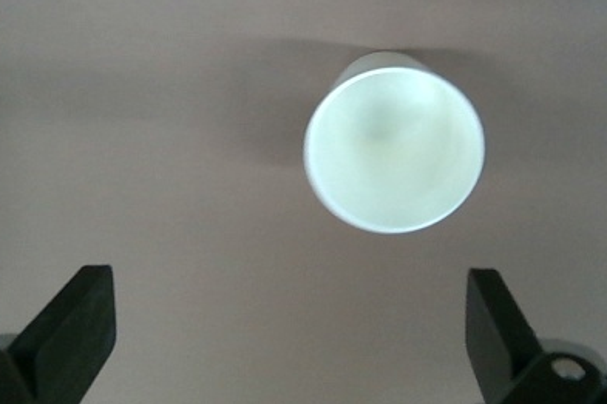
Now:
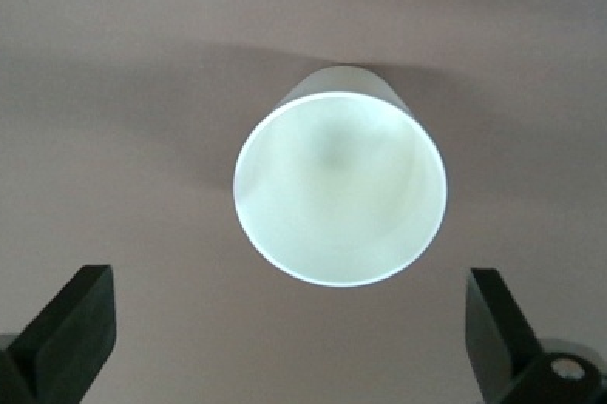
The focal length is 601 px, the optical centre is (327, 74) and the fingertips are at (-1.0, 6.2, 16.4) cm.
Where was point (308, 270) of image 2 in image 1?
[368, 221]
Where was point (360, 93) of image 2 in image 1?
[401, 72]
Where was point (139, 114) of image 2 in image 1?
[207, 104]
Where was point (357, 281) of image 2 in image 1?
[408, 227]
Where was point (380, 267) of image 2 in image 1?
[427, 215]
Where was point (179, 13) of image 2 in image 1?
[238, 14]
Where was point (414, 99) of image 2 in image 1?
[448, 75]
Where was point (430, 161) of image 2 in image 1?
[466, 126]
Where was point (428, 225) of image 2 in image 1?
[467, 181]
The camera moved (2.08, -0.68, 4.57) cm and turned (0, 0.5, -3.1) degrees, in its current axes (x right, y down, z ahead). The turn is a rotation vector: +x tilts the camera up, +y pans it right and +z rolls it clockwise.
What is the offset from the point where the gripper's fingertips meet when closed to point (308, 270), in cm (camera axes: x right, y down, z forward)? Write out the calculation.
Same point in image 1: (368, 221)
Lens distortion: small
With the camera's turn undone = (368, 221) rotated by (0, -0.5, 3.1) degrees = (355, 223)
Parallax in x = 355 − 308 = 47 px
Pixels from centre = 355 − 327 = 28 px
Depth = (focal length × move right − pixels from centre × move ahead) ÷ parallax = (601 × 2.08 − 28 × 4.57) ÷ 47 = (1250.08 − 127.96) ÷ 47 = 1122.12 ÷ 47 = 23.9 cm
Right of the camera = (x − centre x) × depth ÷ focal length = (308 − 327) × 23.9 ÷ 601 = -0.8 cm
Down from the camera = (y − centre y) × depth ÷ focal length = (270 − 74) × 23.9 ÷ 601 = 7.8 cm
Offset = (right, down, depth) − fingertips = (-0.8, 7.8, 23.9) − (-1.0, 6.2, 16.4) = (0.2, 1.6, 7.5) cm
Between the fingers? no
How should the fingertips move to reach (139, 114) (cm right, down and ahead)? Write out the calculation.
Same point in image 1: (207, 104)
Lens distortion: small
With the camera's turn undone = (207, 104) rotated by (0, -0.5, 3.1) degrees = (200, 97)
Parallax in x = 200 − 139 = 61 px
Pixels from centre = 200 − 327 = -127 px
Depth = (focal length × move right − pixels from centre × move ahead) ÷ parallax = (601 × 2.08 − (-127) × 4.57) ÷ 61 = (1250.08 − (-580.39)) ÷ 61 = 1830.47 ÷ 61 = 30.0 cm
Right of the camera = (x − centre x) × depth ÷ focal length = (139 − 327) × 30.0 ÷ 601 = -9.4 cm
Down from the camera = (y − centre y) × depth ÷ focal length = (114 − 74) × 30.0 ÷ 601 = 2.0 cm
Offset = (right, down, depth) − fingertips = (-9.4, 2.0, 30.0) − (-1.0, 6.2, 16.4) = (-8.4, -4.2, 13.6) cm
Between the fingers? no
